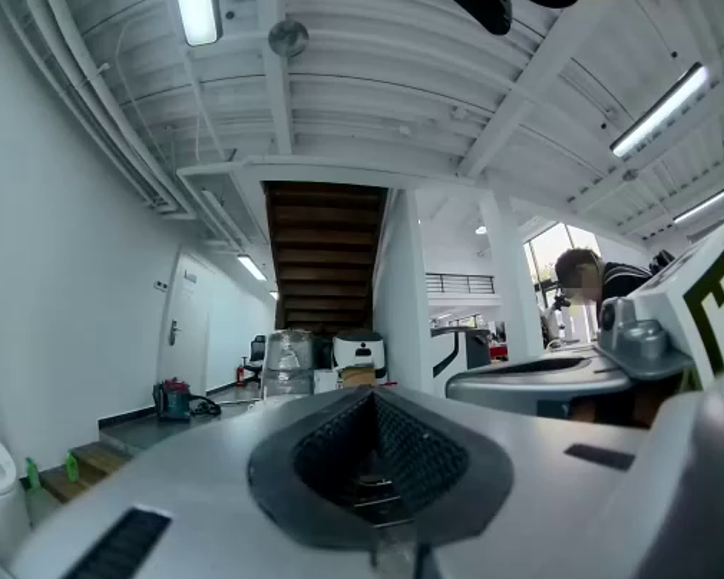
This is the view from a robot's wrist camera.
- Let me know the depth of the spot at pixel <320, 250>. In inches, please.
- 105.1 inches
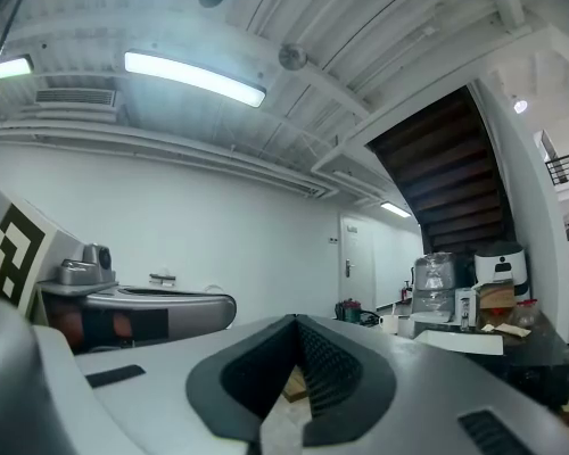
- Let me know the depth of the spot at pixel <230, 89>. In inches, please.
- 47.0 inches
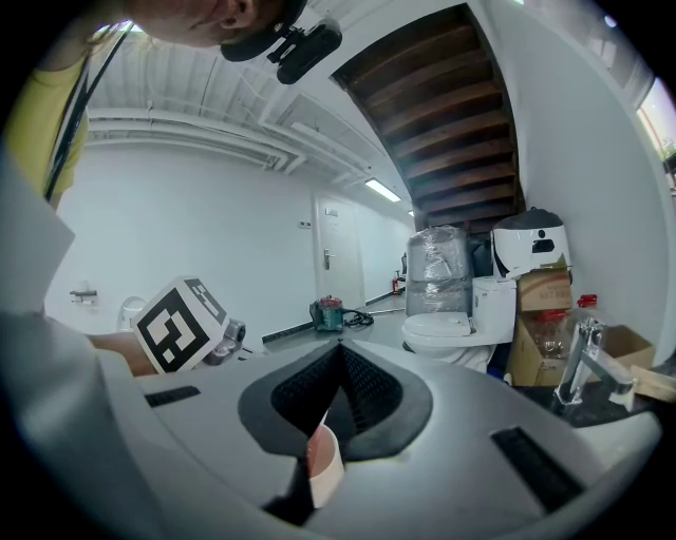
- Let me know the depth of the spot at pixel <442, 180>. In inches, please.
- 60.7 inches
